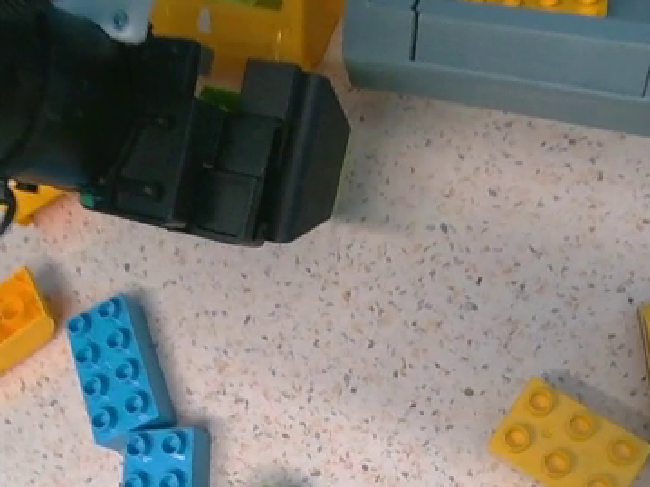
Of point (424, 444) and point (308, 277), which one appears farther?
point (308, 277)

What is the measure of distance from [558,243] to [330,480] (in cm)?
13.7

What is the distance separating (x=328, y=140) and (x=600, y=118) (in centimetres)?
10.8

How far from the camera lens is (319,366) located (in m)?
0.30

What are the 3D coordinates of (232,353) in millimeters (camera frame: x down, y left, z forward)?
(50, 42, 316)

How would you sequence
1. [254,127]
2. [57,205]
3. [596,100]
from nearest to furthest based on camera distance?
[254,127] < [596,100] < [57,205]

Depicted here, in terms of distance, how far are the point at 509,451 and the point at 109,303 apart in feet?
0.60

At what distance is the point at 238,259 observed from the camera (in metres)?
0.34

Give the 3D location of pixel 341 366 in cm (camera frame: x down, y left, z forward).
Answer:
(5.3, -0.7, 30.1)

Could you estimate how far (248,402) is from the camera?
0.30 meters

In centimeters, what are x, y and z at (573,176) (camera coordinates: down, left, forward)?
(-2.8, -10.6, 31.1)

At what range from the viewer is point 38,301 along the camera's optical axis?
0.33m

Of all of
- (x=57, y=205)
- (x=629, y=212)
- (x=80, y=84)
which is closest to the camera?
(x=80, y=84)

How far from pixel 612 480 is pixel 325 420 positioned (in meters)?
0.11

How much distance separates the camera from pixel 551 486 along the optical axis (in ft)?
0.79

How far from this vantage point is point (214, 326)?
325mm

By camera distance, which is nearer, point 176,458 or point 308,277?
point 176,458

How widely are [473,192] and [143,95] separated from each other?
5.97 inches

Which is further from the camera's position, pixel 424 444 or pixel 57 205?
pixel 57 205

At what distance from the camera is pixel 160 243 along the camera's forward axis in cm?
35.2

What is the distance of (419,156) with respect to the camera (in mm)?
335

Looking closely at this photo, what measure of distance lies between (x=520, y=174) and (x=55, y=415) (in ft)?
0.79

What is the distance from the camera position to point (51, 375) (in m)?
0.34
